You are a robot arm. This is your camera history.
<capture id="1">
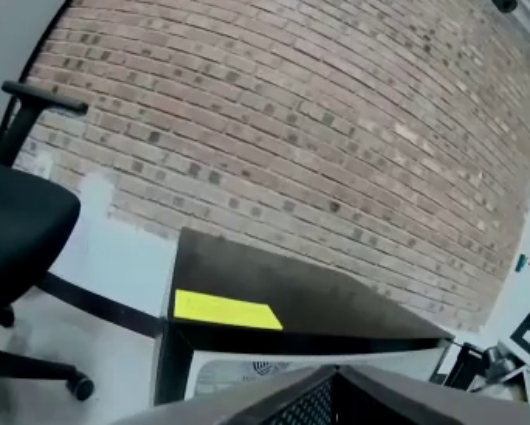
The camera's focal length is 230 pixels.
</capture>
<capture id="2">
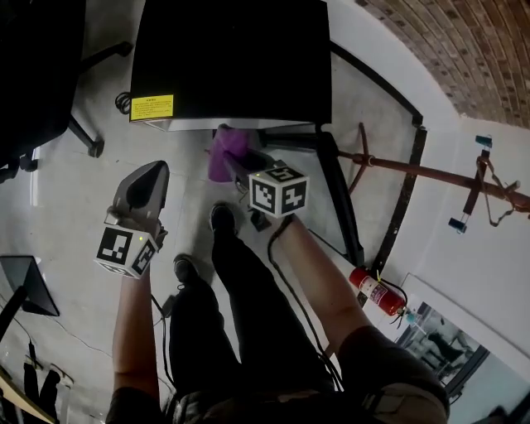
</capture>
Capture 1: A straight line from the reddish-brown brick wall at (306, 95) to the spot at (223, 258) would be 28 in long.
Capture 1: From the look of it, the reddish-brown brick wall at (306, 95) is 32 in from the camera.
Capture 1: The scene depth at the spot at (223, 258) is 13 in.
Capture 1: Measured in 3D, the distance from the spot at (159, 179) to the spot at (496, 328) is 69 in.
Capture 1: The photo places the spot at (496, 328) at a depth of 30 in.
